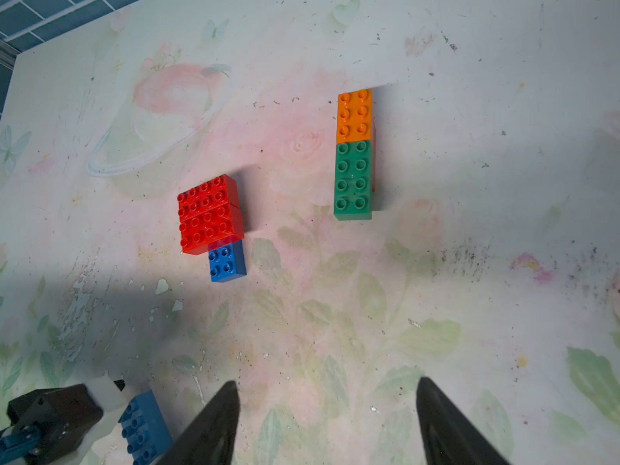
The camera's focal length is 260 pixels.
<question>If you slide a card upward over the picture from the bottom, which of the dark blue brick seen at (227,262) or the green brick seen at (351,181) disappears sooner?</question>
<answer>the dark blue brick</answer>
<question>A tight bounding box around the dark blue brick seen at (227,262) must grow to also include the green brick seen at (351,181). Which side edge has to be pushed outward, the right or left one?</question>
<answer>right</answer>
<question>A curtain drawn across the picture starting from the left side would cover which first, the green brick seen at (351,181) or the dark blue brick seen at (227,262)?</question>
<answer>the dark blue brick</answer>
